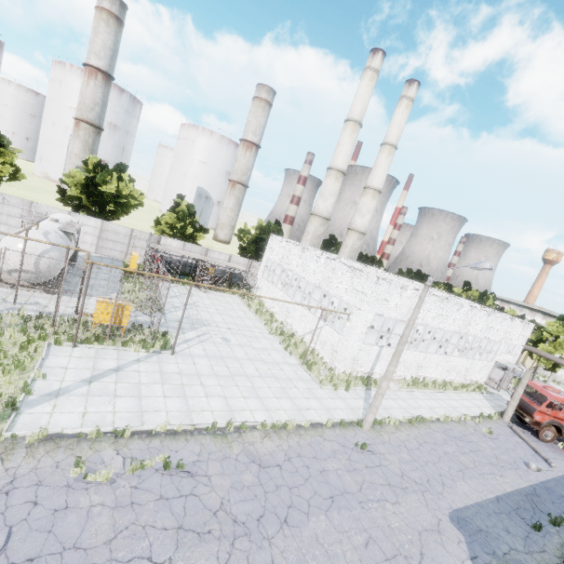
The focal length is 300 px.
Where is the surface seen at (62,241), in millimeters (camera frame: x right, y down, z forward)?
(-14275, -2599, 19283)

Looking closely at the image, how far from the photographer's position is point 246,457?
457 inches

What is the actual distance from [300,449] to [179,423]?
537 centimetres

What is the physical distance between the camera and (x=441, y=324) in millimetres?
26172

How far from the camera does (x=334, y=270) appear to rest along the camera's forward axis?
25.0 metres

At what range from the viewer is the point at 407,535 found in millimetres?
10607

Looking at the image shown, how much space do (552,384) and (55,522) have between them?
61216 millimetres

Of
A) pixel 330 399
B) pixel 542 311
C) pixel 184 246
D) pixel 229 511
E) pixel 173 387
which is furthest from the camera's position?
pixel 542 311

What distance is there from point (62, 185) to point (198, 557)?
8012 cm

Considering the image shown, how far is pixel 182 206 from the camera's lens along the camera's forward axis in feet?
121

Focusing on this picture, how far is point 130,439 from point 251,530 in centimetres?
518

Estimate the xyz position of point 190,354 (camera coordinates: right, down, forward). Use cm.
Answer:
(-557, 443, 1798)

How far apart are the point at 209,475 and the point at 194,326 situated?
13.1 metres

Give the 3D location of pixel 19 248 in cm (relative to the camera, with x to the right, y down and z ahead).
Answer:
(-1484, -183, 1667)

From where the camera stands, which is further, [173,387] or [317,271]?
[317,271]

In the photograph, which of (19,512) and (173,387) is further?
(173,387)

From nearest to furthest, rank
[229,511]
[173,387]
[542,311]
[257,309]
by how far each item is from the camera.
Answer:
[229,511] → [173,387] → [257,309] → [542,311]

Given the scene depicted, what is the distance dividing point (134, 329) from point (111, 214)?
22370 millimetres

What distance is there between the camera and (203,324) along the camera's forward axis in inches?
911

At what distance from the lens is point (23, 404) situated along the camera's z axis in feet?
34.5

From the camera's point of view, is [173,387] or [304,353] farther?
[304,353]

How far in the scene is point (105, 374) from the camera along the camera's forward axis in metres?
13.6

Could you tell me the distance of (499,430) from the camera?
2235 centimetres
